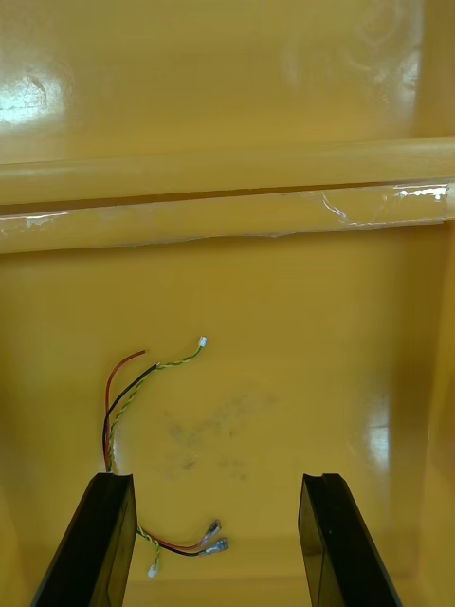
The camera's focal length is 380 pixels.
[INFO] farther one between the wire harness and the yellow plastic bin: The wire harness.
